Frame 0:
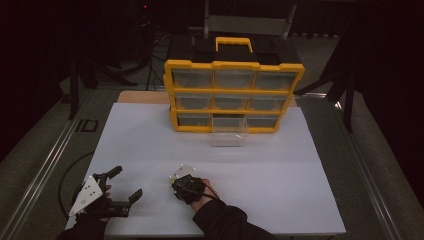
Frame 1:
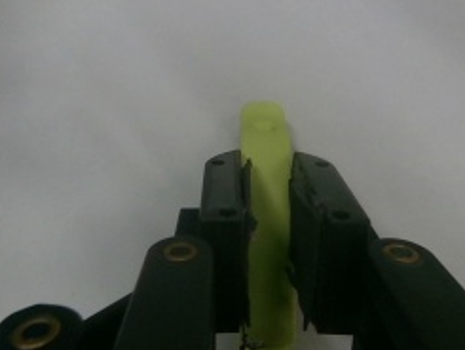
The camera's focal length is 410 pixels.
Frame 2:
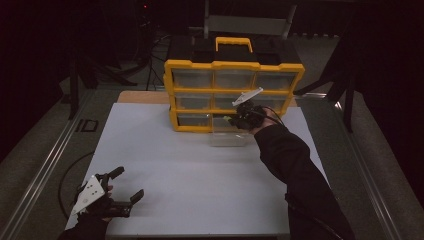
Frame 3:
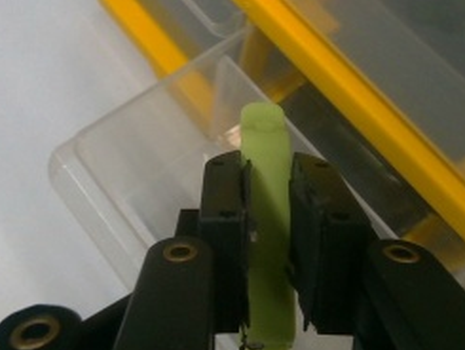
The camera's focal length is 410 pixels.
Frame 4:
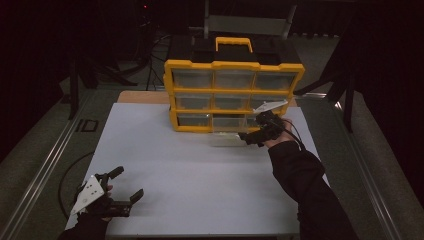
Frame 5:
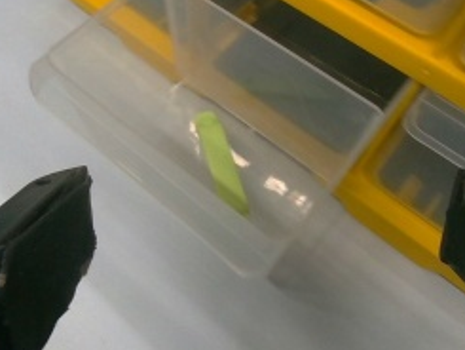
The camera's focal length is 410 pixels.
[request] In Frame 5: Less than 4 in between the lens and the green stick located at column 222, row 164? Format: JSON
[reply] {"result": false}
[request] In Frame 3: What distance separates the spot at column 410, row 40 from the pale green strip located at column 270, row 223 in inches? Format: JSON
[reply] {"result_in": 2.8}
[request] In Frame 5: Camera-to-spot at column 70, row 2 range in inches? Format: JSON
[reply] {"result_in": 12.2}
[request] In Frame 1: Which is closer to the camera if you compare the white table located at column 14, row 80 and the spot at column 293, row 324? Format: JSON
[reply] {"result": "spot at column 293, row 324"}
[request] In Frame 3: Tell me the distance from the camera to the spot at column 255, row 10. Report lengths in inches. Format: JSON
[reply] {"result_in": 6.1}
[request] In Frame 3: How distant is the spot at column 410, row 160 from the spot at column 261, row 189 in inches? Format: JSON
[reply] {"result_in": 2.8}
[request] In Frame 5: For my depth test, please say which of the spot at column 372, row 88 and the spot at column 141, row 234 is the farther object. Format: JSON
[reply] {"result": "spot at column 141, row 234"}
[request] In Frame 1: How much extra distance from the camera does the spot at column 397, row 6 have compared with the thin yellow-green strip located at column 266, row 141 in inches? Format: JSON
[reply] {"result_in": 2.4}
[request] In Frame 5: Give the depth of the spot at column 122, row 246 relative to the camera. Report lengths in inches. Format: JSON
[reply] {"result_in": 9.2}
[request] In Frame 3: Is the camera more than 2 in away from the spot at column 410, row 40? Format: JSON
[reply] {"result": true}
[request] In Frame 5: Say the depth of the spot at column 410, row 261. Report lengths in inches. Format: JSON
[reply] {"result_in": 9.2}
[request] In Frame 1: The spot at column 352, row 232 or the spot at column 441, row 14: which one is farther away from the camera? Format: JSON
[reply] {"result": "spot at column 441, row 14"}
